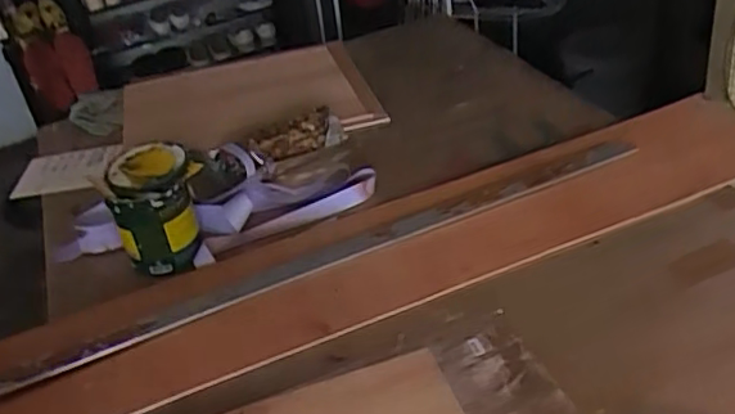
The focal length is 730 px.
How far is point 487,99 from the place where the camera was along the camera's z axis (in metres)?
1.224

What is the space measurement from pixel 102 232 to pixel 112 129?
0.350m

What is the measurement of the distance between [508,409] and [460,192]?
0.372 m

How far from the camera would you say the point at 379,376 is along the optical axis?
30.97 inches

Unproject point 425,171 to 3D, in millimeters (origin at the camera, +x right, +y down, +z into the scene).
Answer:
(96, -58, 1190)

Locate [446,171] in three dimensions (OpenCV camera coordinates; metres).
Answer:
(0.131, -0.059, 1.205)

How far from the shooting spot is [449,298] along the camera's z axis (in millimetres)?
872

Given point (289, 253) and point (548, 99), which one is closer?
point (289, 253)

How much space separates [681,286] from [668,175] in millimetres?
207

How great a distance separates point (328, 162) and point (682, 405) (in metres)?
0.636

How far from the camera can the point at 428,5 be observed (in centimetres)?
242.1

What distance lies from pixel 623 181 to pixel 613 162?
5.1 cm

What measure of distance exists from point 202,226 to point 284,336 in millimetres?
268

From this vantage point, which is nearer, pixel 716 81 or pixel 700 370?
pixel 700 370

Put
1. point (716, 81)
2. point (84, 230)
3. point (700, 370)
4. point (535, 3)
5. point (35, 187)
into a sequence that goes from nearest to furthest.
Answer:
point (700, 370) → point (84, 230) → point (35, 187) → point (716, 81) → point (535, 3)

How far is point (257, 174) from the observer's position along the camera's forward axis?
1123 mm

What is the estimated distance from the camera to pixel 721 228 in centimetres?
91.0

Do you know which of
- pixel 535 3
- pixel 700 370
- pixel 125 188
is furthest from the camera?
pixel 535 3

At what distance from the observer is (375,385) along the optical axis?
0.773m

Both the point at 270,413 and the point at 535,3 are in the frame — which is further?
the point at 535,3

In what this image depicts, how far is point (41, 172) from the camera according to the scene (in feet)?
4.122

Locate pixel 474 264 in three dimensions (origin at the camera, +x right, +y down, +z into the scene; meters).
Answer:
(0.135, 0.072, 0.913)

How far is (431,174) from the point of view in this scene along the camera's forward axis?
3.919 feet
